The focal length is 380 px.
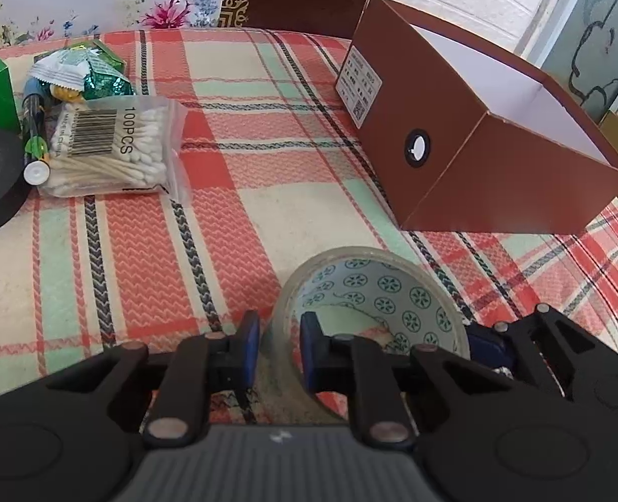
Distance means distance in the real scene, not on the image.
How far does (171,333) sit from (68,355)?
4.9 centimetres

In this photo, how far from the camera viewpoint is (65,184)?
16.7 centimetres

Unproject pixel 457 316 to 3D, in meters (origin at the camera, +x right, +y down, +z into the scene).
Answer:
(0.066, 0.030, 0.156)

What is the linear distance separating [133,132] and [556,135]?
18.11 inches

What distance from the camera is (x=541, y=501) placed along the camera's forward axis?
0.040 m

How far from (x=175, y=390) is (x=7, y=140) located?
20.5 centimetres

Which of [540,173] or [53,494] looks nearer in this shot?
[53,494]

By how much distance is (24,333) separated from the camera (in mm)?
130

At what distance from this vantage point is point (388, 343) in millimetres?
183

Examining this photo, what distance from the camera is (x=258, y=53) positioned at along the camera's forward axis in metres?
0.348

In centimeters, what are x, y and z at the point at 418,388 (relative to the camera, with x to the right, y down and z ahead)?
(2.8, 3.5, 8.9)

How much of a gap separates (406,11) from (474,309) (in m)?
0.265

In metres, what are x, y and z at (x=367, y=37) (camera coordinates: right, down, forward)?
(0.053, -0.179, 0.278)

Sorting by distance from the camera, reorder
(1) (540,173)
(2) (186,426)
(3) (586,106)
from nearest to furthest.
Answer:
(2) (186,426), (1) (540,173), (3) (586,106)

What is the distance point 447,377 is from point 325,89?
32.4 cm

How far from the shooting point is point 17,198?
0.523 ft

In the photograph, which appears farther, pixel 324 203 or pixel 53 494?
pixel 324 203

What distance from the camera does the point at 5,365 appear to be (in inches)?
4.66

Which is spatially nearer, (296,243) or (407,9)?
(296,243)

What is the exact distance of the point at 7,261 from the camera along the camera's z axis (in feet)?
0.476

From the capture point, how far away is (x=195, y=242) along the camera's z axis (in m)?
0.192

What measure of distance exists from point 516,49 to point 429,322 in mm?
826

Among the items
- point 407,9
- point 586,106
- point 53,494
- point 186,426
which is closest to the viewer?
point 53,494
